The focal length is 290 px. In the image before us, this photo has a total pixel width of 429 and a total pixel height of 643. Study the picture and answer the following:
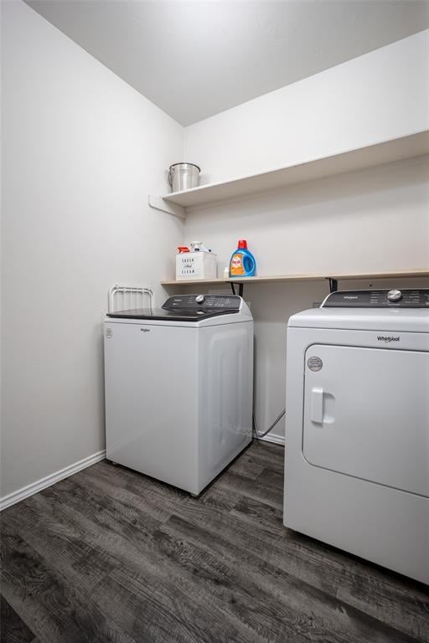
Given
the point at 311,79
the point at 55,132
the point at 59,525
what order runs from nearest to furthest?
the point at 59,525 → the point at 55,132 → the point at 311,79

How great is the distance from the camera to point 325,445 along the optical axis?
3.70 feet

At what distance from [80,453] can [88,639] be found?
98 centimetres

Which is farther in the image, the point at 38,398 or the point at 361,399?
the point at 38,398

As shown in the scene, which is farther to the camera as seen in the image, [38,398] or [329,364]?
[38,398]

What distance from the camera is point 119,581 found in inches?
40.8

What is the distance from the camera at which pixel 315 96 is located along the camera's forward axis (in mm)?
1862

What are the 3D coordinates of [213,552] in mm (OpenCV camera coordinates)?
(-5, 933, 1161)

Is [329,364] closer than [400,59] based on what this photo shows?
Yes

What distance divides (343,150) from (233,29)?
89cm

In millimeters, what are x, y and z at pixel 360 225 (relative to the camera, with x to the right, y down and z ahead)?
(883, -580, 1741)

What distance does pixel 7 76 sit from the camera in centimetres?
134

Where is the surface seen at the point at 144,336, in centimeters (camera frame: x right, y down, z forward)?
(-38, 8, 157)

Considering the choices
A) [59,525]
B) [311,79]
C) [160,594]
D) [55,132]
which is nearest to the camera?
[160,594]

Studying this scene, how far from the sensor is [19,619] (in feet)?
3.01

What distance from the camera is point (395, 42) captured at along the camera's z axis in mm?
1614

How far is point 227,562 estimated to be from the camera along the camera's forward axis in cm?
112

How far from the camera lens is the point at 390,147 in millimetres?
1460

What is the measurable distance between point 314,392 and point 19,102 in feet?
6.25

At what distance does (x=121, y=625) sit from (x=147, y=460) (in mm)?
739

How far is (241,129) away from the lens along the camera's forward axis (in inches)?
84.8

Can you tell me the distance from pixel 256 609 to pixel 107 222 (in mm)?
1987

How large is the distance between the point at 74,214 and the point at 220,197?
1.07m
